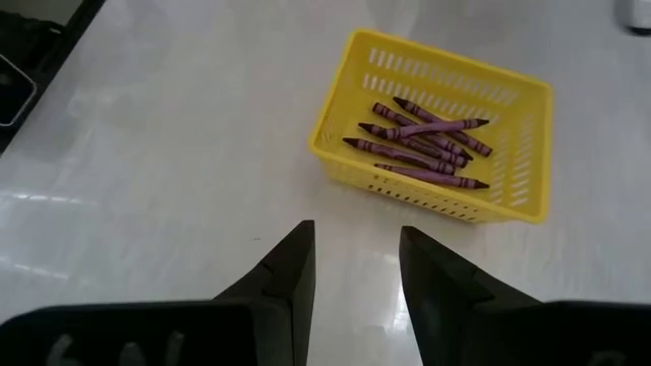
Operator: Let me know the depth of the surface at column 501, row 180. (in cm)
Robot: 25 centimetres.
Operator: Let me know the depth of the surface at column 446, row 93. (in cm)
Robot: 27 centimetres.
Operator: Let me know the depth of the surface at column 467, row 82. (in cm)
Robot: 25 centimetres.
Operator: Let me know the depth of the surface at column 396, row 97. (in cm)
Robot: 28 centimetres.
Operator: Let me know the depth of the surface at column 406, row 183. (in cm)
Robot: 20 centimetres.
Operator: Let me know the depth of the surface at column 134, row 175. (in cm)
Robot: 25 centimetres.
